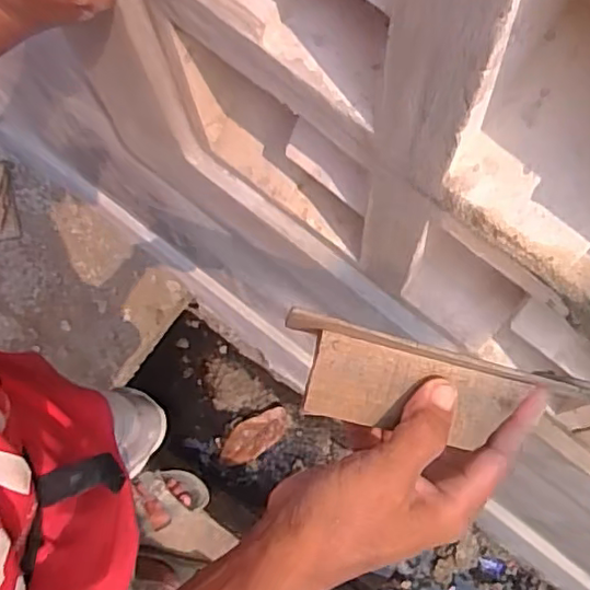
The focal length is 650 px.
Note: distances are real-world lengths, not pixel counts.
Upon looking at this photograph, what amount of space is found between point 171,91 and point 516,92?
26.7 cm

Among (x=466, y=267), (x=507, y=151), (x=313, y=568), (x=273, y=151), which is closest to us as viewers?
(x=313, y=568)

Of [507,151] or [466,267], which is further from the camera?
[466,267]

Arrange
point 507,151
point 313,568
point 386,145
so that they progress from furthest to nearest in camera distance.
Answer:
point 386,145, point 507,151, point 313,568

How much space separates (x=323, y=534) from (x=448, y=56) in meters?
0.20

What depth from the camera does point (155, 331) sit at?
50.32 inches

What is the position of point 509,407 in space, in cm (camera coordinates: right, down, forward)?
(10.5, 5.5, 30.6)

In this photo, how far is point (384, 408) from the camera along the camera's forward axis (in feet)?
1.00

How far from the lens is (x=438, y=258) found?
0.50m

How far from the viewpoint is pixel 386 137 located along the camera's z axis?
0.34 meters

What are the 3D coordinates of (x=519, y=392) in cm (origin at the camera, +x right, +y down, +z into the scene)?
(11.0, 4.8, 30.6)

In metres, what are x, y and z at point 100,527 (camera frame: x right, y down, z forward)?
(-0.160, 0.193, 0.541)

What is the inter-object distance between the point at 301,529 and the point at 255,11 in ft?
0.86

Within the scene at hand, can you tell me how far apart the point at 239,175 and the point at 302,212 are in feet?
0.22

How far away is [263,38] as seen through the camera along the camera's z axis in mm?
367

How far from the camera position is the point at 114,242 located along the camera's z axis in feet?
4.28

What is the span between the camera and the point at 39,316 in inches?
50.98

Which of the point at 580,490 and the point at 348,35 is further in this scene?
the point at 580,490

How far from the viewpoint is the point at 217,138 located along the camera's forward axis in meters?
0.56

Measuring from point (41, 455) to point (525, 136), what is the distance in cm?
41.1

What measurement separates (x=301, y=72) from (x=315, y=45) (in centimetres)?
1.6

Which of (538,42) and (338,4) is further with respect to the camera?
(338,4)

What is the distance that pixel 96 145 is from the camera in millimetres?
860
